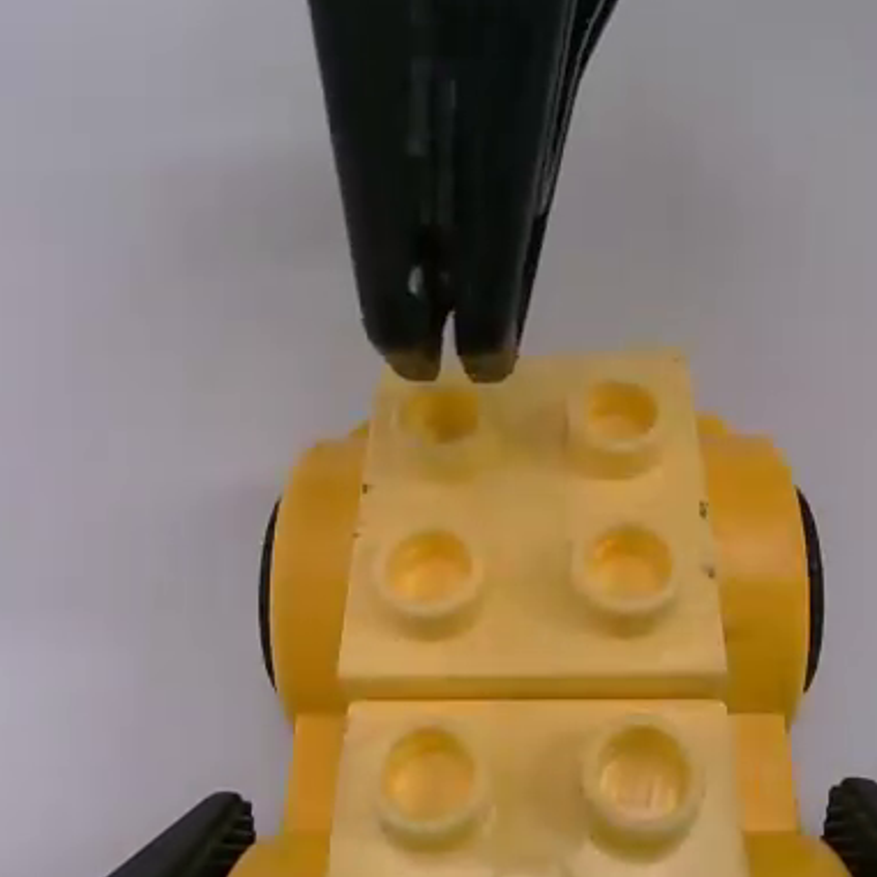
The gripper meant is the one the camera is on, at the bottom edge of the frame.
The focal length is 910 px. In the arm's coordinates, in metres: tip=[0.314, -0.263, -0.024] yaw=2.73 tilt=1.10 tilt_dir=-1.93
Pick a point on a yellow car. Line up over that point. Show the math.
Yellow car: pixel (536, 529)
Where the gripper would land: (538, 838)
Gap right in the picture ≈ 0.003 m
Gap up in the picture ≈ 0.018 m
Picture right, in the arm's axes = (cos(yaw), sin(yaw)) = (cos(2.73), sin(2.73)) = (-0.916, 0.400)
Picture up, in the arm's axes = (-sin(yaw), cos(yaw)) = (-0.400, -0.916)
Move = gap right * picture right + gap up * picture up = 0.003 * (-0.916, 0.400) + 0.018 * (-0.400, -0.916) = (-0.010, -0.015) m
New position = tip + move = (0.314, -0.263) + (-0.010, -0.015) = (0.304, -0.278) m
Distance to move = sqrt((-0.010)^2 + (-0.015)^2) = 0.018 m
Already lined up (within 0.02 m)? 0.018 < 0.02, so yes
